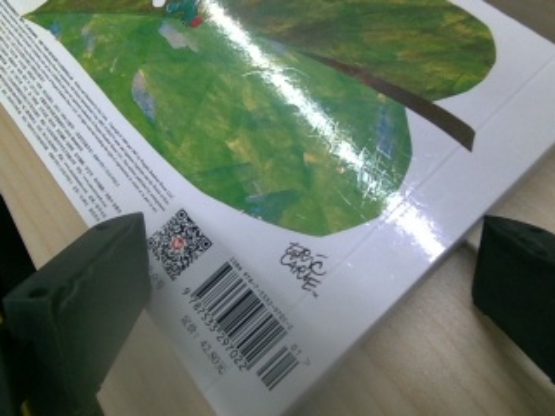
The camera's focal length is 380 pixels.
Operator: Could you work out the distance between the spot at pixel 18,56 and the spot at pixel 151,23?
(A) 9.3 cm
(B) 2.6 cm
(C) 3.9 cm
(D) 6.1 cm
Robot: D
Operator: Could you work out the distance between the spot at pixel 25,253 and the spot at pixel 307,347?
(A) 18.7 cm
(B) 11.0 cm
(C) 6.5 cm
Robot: A
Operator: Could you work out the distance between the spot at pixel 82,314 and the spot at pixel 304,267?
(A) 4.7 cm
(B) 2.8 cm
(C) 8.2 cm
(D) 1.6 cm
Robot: A
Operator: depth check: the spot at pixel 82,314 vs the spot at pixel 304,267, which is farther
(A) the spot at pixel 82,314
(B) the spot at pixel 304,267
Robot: B
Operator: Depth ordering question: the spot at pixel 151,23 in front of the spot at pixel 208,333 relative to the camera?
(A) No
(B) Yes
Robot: A
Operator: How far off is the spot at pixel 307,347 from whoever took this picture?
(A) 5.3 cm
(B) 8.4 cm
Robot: B
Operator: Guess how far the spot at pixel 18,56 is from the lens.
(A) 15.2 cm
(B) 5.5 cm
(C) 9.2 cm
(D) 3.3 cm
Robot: A
